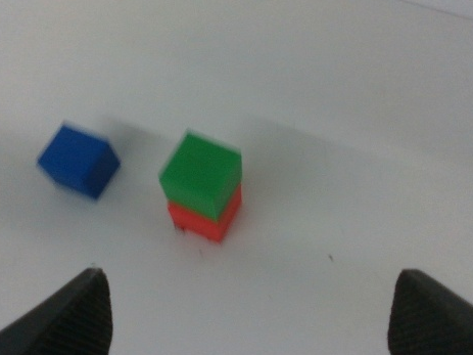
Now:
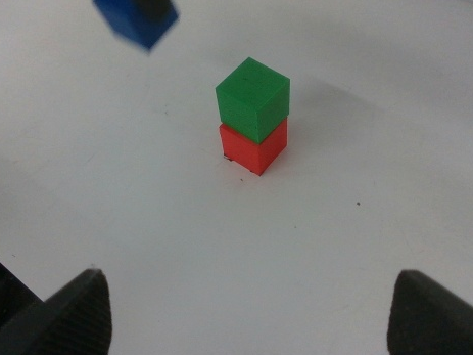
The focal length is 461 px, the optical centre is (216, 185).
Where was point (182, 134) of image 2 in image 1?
[121, 209]
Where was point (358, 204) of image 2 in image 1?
[329, 256]
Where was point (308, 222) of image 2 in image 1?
[283, 289]
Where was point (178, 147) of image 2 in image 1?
[121, 227]
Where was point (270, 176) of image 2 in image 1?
[231, 241]
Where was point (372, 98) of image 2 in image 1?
[316, 125]
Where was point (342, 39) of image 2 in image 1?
[270, 56]
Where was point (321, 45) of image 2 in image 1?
[249, 67]
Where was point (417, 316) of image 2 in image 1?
on the gripper
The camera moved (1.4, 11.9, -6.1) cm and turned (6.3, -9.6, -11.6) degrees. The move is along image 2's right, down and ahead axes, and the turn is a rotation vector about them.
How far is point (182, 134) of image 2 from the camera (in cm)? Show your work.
Same point in image 1: (121, 209)
Lens distortion: small
With the camera's turn undone = (121, 209) rotated by (-6.3, 9.6, 11.6) degrees = (191, 247)
Shift in y = 247 - 134 = 113 px
Pixels from centre = 247 - 185 = 62 px
Depth = (focal length · move down - pixels from centre · move ahead) / shift = (461 · 11.9 - 62 · (-6.1)) / 113 = (5485.9 - (-378.2)) / 113 = 5864.1 / 113 = 51.9 cm
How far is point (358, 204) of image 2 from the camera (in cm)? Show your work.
Same point in image 1: (329, 256)
Lens distortion: small
With the camera's turn undone = (329, 256) rotated by (-6.3, 9.6, 11.6) degrees = (395, 346)
Shift in y = 346 - 204 = 142 px
Pixels from centre = 346 - 185 = 161 px
Depth = (focal length · move down - pixels from centre · move ahead) / shift = (461 · 11.9 - 161 · (-6.1)) / 142 = (5485.9 - (-982.1)) / 142 = 6468 / 142 = 45.5 cm
